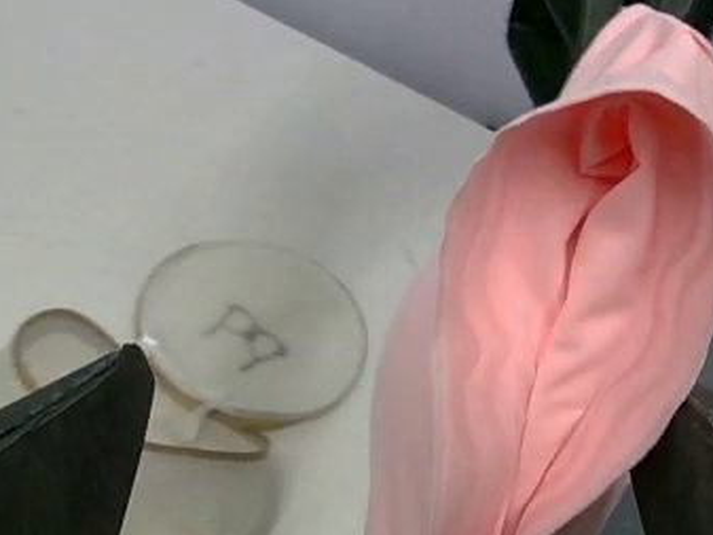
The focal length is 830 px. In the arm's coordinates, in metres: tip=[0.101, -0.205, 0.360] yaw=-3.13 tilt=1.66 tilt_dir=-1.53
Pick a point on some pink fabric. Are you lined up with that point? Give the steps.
Pink fabric: pixel (542, 356)
Spot straight below the gripper: (382, 370)
Gap right in the image ~ 0.015 m
Gap up in the image ~ -0.016 m
Image right, in the arm's axes = (cos(yaw), sin(yaw)) = (cos(-3.13), sin(-3.13)) = (-1.000, -0.012)
Image up, in the arm's axes = (-sin(yaw), cos(yaw)) = (0.012, -1.000)
Move = gap right * image right + gap up * image up = 0.015 * (-1.000, -0.012) + (-0.016) * (0.012, -1.000) = (-0.015, 0.016) m
Goal = tip + move = (0.101, -0.205) + (-0.015, 0.016) = (0.086, -0.189) m
Distance to move = sqrt((-0.015)**2 + 0.016**2) = 0.022 m
Lined up (within 0.02 m)? 0.022 >= 0.02, so no
